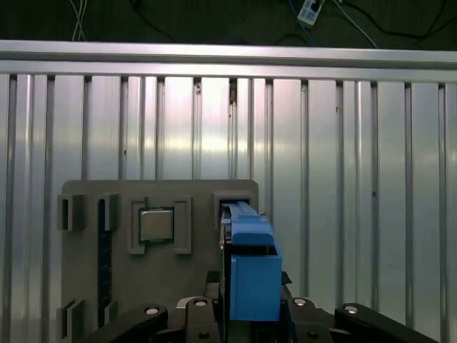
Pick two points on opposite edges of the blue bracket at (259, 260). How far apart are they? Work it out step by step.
Actual size ~ 2.0 cm
Edge pixels: (231, 263), (280, 259)
Size in the image = sqrt((280 - 231)**2 + (263 - 259)**2) = 49 px
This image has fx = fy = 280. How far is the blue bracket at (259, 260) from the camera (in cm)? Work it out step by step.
Depth = focal length * actual size / size in the image = 280 * 2.0 / 49 = 11.4 cm
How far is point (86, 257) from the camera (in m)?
0.29
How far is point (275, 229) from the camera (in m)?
0.31
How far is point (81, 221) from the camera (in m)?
0.29
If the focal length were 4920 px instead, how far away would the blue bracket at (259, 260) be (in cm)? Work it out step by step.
Depth = focal length * actual size / size in the image = 4920 * 2.0 / 49 = 200.8 cm
